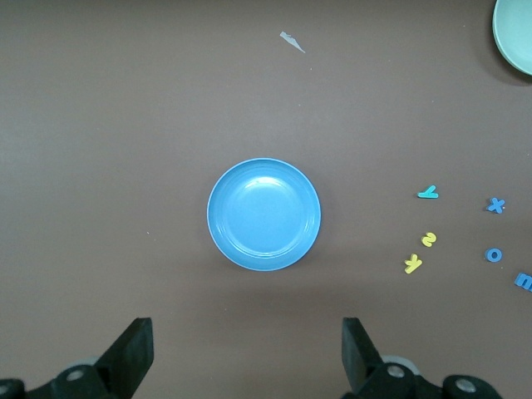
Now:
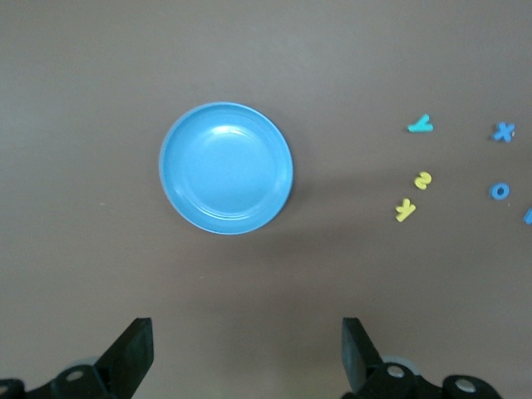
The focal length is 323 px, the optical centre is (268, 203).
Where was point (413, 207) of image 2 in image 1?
[420, 262]
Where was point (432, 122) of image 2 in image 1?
[438, 192]
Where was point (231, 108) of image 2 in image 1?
[274, 163]
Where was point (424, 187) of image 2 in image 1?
[429, 245]
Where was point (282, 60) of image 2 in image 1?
[318, 130]
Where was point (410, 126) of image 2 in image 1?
[419, 193]
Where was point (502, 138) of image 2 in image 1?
[495, 210]
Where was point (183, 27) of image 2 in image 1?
[242, 97]
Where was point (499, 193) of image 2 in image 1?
[494, 256]
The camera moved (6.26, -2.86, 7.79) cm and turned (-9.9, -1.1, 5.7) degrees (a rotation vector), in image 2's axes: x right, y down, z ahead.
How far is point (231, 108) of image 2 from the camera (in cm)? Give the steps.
Match in image 1: (274, 163)
Lens distortion: small
With the camera's turn undone = (274, 163) rotated by (9.9, 1.1, -5.7) degrees = (274, 104)
Parallax in x = 274 − 231 = 43 px
Pixels from centre = 274 − 268 = 6 px
Depth = (focal length × move right − pixels from centre × move ahead) ÷ parallax = (323 × 6.26 − 6 × 7.79) ÷ 43 = (2021.98 − 46.74) ÷ 43 = 1975.24 ÷ 43 = 45.9 cm
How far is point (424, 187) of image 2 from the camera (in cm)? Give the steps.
Match in image 1: (429, 245)
Lens distortion: small
With the camera's turn undone = (429, 245) rotated by (9.9, 1.1, -5.7) degrees = (437, 173)
Parallax in y = 173 − 187 = -14 px
Pixels from centre = 173 − 203 = -30 px
Depth = (focal length × move down − pixels from centre × move ahead) ÷ parallax = (323 × (-2.86) − (-30) × 7.79) ÷ (-14) = (-923.78 − (-233.7)) ÷ (-14) = -690.08 ÷ (-14) = 49.3 cm
